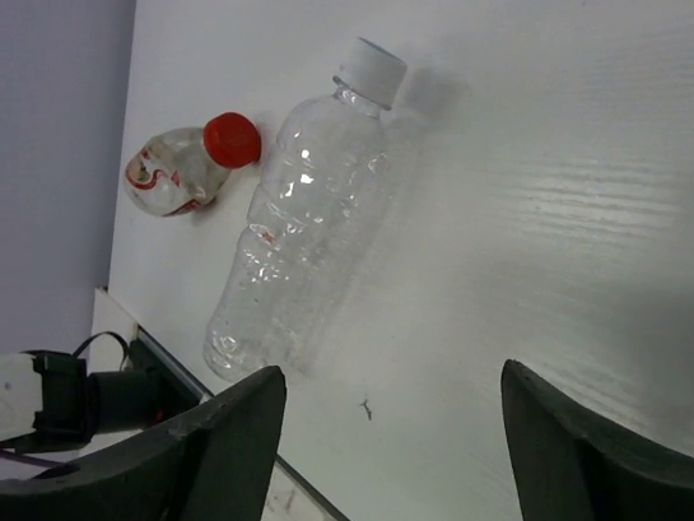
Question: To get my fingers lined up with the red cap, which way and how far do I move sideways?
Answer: Left by 12.6 centimeters

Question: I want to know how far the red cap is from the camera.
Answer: About 37.1 centimeters

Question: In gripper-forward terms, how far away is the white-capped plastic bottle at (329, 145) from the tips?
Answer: About 15.0 centimeters

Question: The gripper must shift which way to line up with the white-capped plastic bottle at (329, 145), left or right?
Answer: Left

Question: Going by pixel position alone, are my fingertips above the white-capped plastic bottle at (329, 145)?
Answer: No

